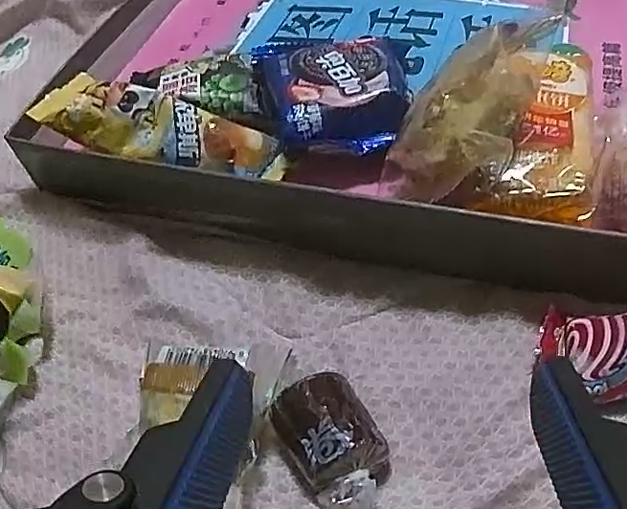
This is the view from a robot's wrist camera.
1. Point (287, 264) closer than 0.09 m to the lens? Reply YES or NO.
NO
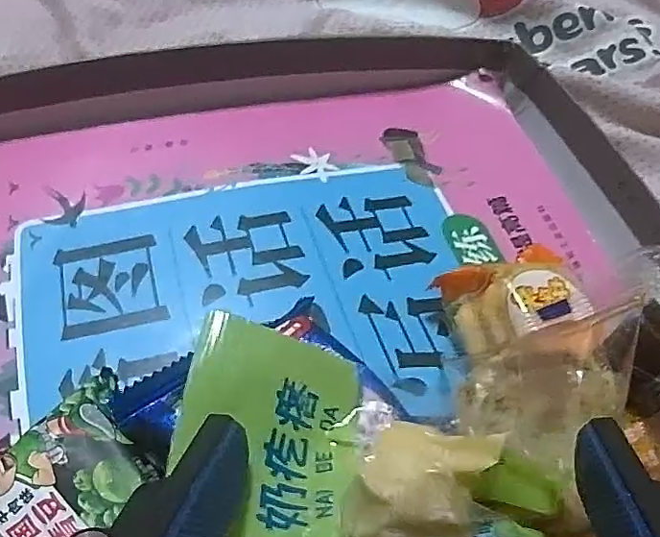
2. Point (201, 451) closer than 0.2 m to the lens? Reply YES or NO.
YES
